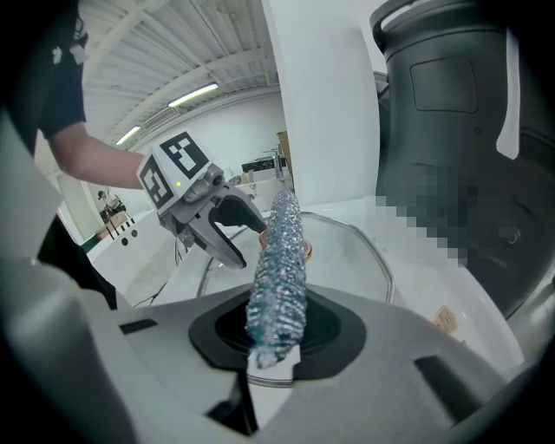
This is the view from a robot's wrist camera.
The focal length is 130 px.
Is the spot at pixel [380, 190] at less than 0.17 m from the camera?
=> no
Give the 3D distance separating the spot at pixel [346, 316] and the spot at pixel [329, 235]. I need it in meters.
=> approximately 0.242 m
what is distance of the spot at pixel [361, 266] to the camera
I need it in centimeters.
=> approximately 19.4 cm
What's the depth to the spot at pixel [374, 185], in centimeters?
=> approximately 35.4 cm
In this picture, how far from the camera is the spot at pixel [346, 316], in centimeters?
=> approximately 4.8 cm
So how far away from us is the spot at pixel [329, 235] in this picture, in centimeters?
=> approximately 27.7 cm
